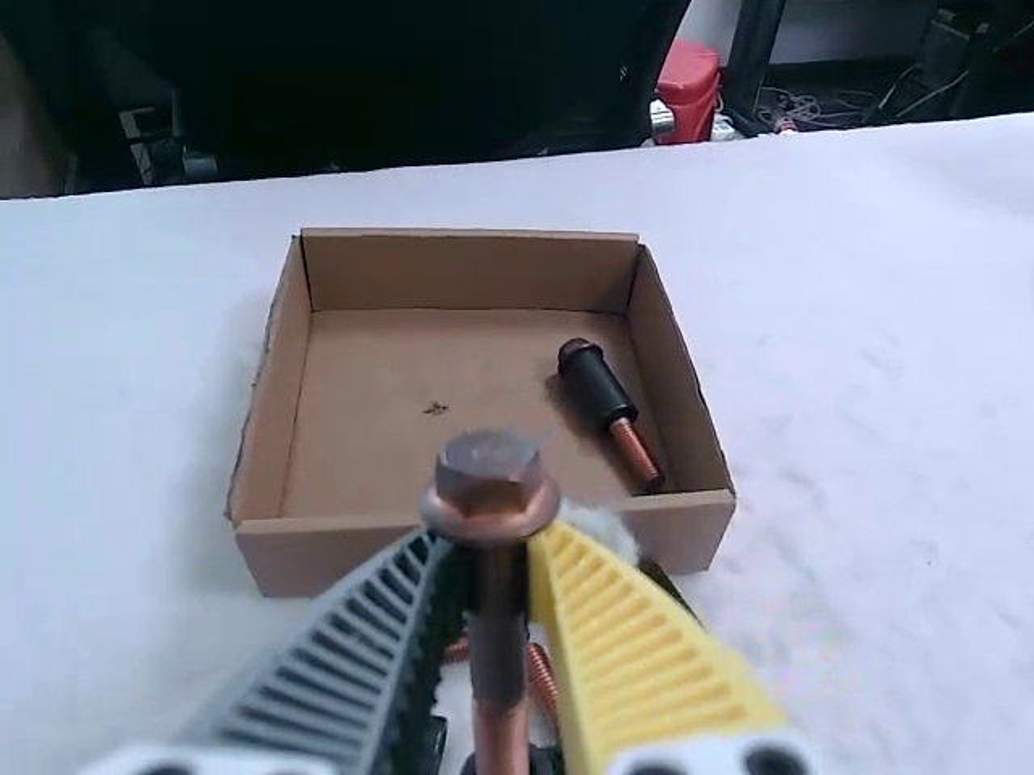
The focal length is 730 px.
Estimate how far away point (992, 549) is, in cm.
27.3
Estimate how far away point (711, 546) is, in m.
0.250
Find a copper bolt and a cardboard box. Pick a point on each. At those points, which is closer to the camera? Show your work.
Copper bolt: pixel (488, 486), depth: about 11.1 cm
Cardboard box: pixel (267, 402), depth: about 26.5 cm
Depths: 11.1 < 26.5
Closer: copper bolt
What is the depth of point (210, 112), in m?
0.641
